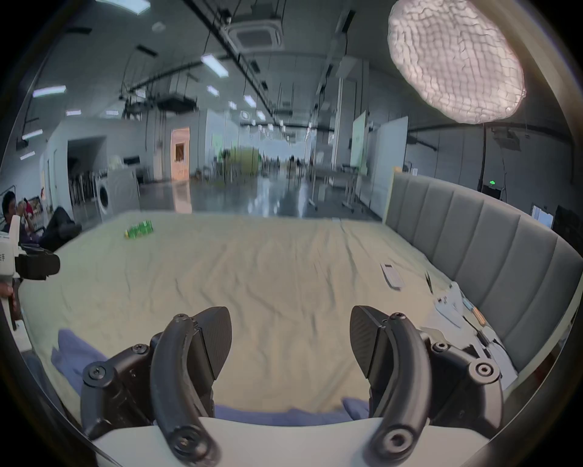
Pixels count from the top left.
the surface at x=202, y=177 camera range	563.2 cm
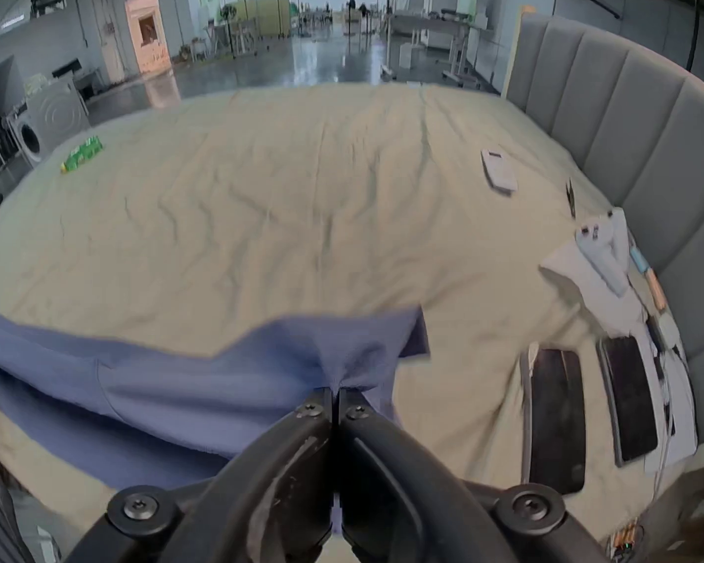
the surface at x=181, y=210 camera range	36.9 cm
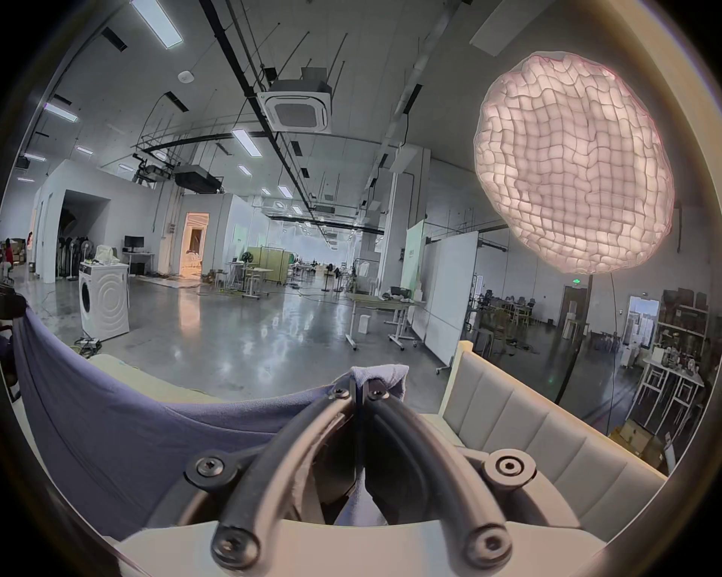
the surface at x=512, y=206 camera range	69.5 cm
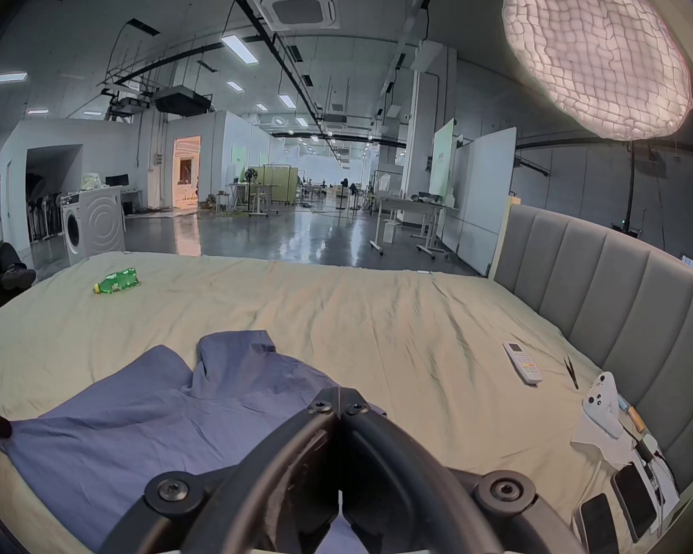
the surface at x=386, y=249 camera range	338.0 cm
